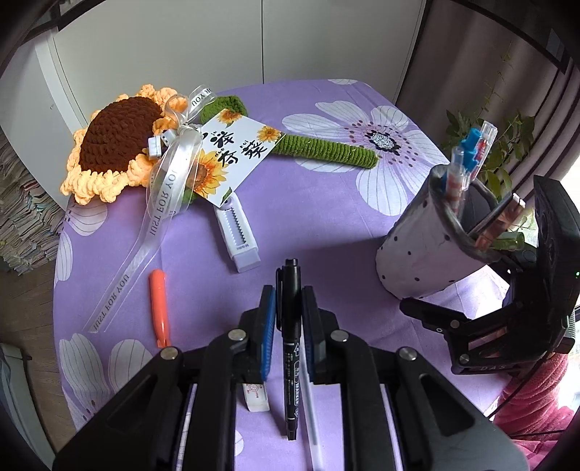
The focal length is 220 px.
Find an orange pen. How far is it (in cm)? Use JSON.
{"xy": [160, 308], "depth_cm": 15.1}
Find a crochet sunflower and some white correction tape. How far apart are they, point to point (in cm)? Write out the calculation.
Crochet sunflower: at (116, 141), depth ≈ 17.4 cm
White correction tape: at (236, 236), depth ≈ 17.9 cm
Difference across the image ≈ 18.3 cm
Depth difference = 17.9 - 17.4 = 0.5 cm
Distance = √(difference across the image² + depth difference²) = √(18.3² + 0.5²) = 18.3 cm
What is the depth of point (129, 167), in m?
0.192
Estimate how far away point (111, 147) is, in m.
0.172
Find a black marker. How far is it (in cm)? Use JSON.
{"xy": [290, 337], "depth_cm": 11.0}
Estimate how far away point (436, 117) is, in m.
0.598
